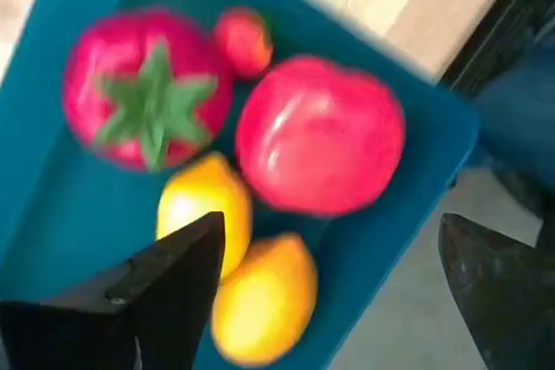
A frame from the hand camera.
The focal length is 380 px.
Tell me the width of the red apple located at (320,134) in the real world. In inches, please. The red apple located at (320,134): about 3.2 inches.
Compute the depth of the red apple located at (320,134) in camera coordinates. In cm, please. Looks like 17.0 centimeters.
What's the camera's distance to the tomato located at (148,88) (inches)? Roughly 5.8 inches.
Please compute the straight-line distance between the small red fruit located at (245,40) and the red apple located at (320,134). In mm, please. My estimate is 57 millimeters.
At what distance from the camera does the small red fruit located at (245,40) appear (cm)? Estimated at 17.6 centimeters.
